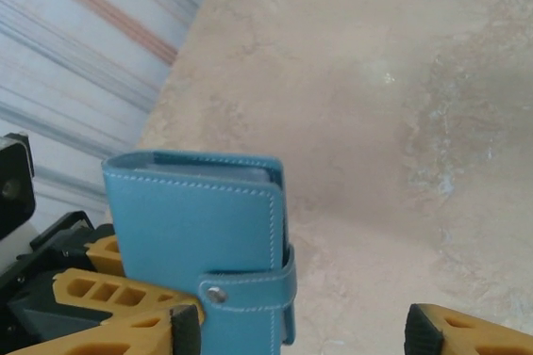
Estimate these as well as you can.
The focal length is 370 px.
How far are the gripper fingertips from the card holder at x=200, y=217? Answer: 6.8 cm
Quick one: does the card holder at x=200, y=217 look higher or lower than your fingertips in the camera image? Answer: higher
